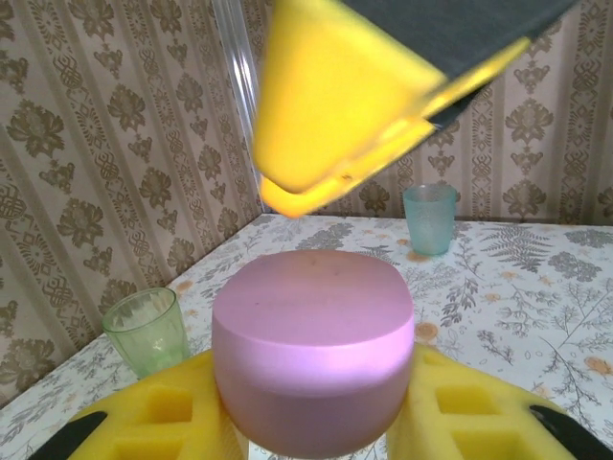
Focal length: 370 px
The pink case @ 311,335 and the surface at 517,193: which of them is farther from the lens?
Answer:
The surface at 517,193.
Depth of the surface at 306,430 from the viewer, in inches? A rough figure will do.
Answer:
2 inches.
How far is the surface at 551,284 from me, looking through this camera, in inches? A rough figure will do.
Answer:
19 inches.
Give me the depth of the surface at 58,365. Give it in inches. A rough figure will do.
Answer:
20 inches.
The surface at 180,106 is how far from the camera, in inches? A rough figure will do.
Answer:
27 inches.
